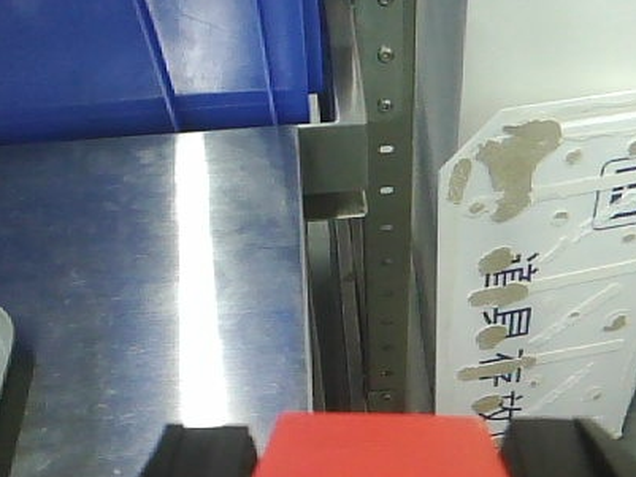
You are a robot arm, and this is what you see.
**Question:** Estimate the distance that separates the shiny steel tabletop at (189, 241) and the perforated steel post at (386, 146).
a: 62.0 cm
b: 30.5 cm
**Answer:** b

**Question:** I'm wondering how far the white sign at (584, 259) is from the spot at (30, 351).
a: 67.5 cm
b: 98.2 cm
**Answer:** a

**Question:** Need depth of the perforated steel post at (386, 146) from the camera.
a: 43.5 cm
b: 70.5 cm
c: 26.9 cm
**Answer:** b

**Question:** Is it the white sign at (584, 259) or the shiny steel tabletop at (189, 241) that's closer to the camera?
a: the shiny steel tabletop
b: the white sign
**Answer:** a

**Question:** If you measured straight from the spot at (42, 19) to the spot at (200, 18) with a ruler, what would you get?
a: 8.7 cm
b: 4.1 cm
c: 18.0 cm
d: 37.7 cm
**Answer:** a

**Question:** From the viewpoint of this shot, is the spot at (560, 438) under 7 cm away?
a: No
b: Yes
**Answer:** a

